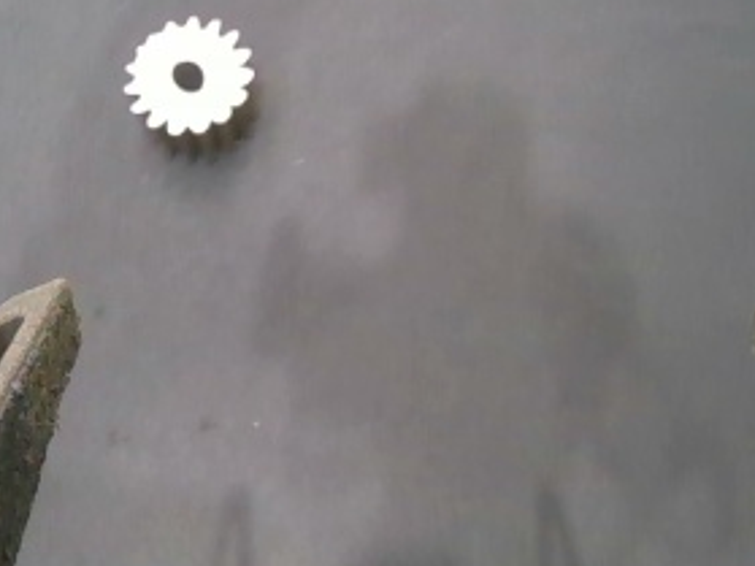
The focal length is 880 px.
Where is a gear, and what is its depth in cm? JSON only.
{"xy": [193, 74], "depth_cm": 31.4}
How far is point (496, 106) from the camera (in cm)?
32.5
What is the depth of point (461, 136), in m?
0.324
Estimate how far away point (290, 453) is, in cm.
30.3
